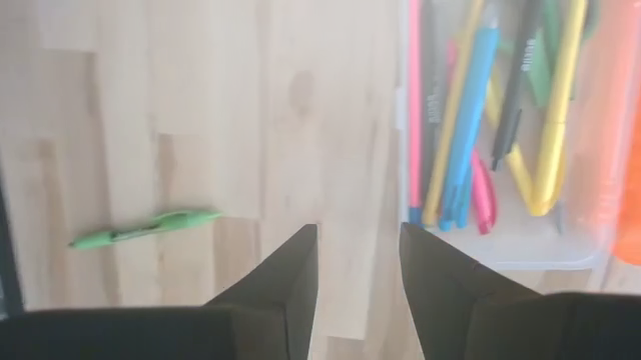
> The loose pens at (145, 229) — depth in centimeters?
The loose pens at (145, 229) have a depth from the camera of 26.6 centimeters.
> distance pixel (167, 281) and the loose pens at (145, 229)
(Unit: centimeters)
The distance of pixel (167, 281) from the loose pens at (145, 229) is about 5.1 centimeters.
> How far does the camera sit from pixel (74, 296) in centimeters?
The camera's distance to pixel (74, 296) comes out to 29.3 centimeters.
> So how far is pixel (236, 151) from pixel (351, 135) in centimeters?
The segment joining pixel (236, 151) and pixel (351, 135) has a length of 8.8 centimeters.
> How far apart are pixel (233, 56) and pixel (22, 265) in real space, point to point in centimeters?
In the real scene, pixel (233, 56) and pixel (22, 265) are separated by 27.1 centimeters, point to point.
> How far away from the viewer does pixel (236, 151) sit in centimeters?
Seen from the camera, pixel (236, 151) lies at a depth of 24.8 centimeters.
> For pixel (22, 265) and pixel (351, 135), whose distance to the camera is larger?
Given pixel (22, 265) and pixel (351, 135), the farther one from the lens is pixel (22, 265).
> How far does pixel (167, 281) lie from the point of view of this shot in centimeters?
Judging by eye, pixel (167, 281) is 28.1 centimeters from the camera.
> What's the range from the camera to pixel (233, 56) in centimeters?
Relative to the camera, pixel (233, 56) sits at a depth of 23.2 centimeters.
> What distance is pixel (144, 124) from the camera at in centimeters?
Pixel (144, 124) appears at a camera distance of 24.9 centimeters.
